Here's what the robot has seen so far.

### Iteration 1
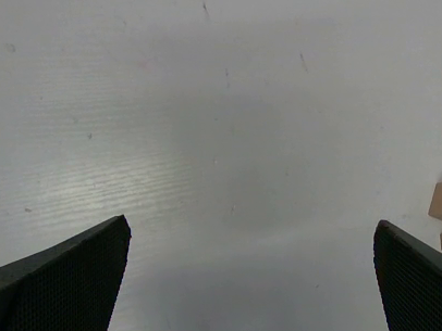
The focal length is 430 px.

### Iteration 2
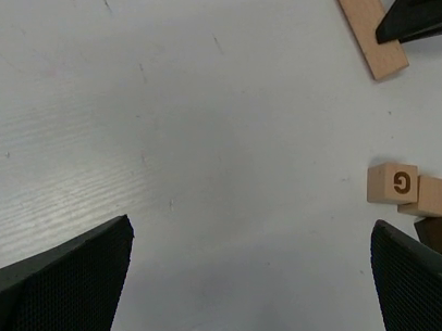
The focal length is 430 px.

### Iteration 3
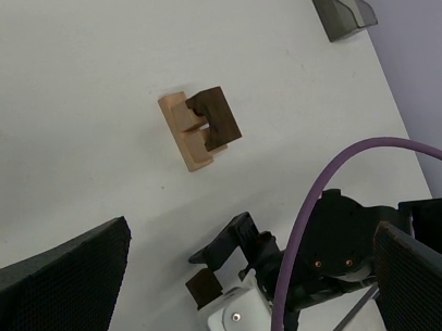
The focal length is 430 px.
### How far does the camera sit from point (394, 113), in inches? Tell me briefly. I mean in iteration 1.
13.6in.

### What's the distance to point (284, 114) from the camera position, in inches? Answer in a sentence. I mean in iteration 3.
It's roughly 24.7in from the lens.

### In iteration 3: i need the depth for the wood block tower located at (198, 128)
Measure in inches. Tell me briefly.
Roughly 19.0in from the viewpoint.

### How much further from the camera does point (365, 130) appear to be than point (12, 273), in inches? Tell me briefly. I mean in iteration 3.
26.1in behind.

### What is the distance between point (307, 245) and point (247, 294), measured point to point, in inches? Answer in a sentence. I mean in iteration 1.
It's about 2.3in.

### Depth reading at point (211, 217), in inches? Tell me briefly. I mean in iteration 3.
19.7in from the camera.

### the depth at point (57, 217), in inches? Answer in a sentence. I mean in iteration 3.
Its depth is about 15.6in.

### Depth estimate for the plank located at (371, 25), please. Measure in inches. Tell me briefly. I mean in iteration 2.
13.9in, roughly.

